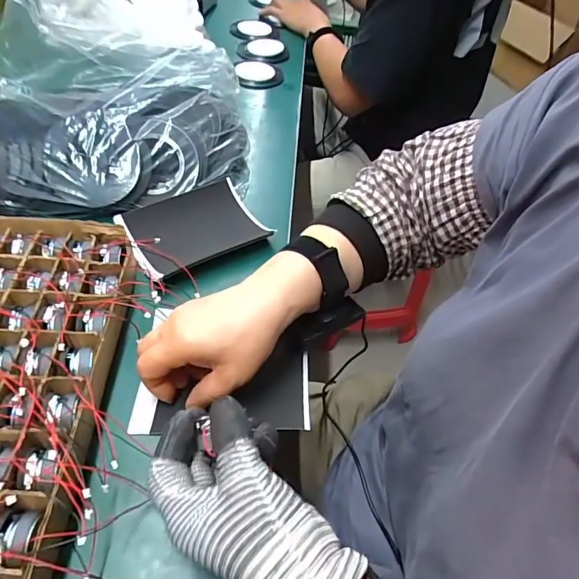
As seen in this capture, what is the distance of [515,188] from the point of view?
0.878ft

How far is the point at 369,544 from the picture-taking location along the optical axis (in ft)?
1.262

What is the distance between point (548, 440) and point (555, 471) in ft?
0.045

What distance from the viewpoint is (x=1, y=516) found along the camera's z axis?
0.865 feet

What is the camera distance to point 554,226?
0.797 feet

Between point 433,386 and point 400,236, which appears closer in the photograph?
point 433,386

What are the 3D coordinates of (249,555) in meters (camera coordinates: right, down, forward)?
(-0.020, 0.134, 0.219)

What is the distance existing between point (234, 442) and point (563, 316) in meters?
0.185

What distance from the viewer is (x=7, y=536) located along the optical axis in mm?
259

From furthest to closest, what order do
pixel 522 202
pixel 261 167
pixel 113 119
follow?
pixel 261 167
pixel 113 119
pixel 522 202

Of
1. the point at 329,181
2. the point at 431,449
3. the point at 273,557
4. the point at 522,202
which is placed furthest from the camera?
the point at 329,181

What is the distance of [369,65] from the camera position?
2.231ft

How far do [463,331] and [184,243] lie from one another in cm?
28.7

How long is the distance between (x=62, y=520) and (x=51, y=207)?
1.108 feet

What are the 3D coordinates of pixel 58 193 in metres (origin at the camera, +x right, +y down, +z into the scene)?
(-0.250, -0.104, 0.471)

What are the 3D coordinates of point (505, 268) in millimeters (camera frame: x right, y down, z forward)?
(136, -13, 274)

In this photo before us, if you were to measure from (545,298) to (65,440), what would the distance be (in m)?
0.304

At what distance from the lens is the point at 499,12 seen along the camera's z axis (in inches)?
26.45

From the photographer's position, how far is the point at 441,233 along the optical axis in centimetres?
35.2

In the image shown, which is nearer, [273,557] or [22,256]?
[273,557]

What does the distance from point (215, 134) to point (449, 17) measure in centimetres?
38.6

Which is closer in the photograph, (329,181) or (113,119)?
(113,119)

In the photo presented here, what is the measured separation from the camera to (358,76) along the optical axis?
2.301 feet
